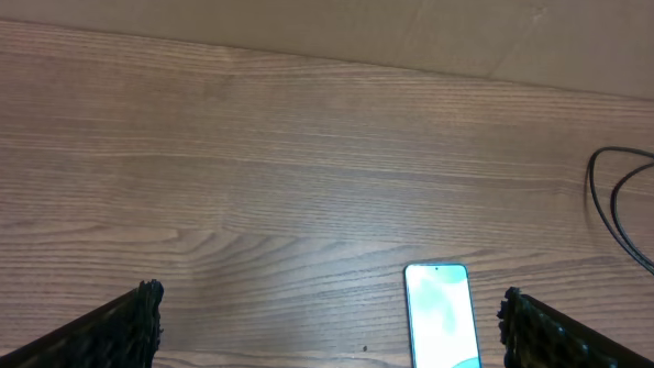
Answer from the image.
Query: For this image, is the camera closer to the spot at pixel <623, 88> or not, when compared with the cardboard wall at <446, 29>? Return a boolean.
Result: false
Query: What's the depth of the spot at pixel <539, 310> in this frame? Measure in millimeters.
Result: Looks like 83mm.
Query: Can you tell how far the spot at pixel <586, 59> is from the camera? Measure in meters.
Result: Estimated at 0.481m.
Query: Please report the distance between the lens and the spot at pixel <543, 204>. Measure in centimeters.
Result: 46.5cm.
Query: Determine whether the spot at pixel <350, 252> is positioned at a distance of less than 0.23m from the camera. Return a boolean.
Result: false
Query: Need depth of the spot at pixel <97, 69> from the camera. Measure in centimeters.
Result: Approximately 45.4cm.
